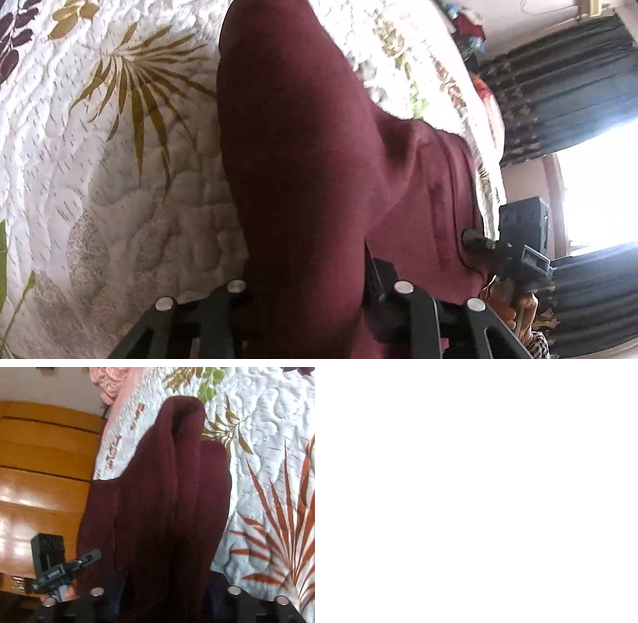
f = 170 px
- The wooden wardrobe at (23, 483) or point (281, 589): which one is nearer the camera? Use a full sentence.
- Of the wooden wardrobe at (23, 483) and point (281, 589), the shallower in depth is point (281, 589).
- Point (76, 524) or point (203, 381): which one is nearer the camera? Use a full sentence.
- Of point (76, 524) and point (203, 381), the shallower in depth is point (203, 381).
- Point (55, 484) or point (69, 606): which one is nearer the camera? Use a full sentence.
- Of point (55, 484) and point (69, 606), the shallower in depth is point (69, 606).
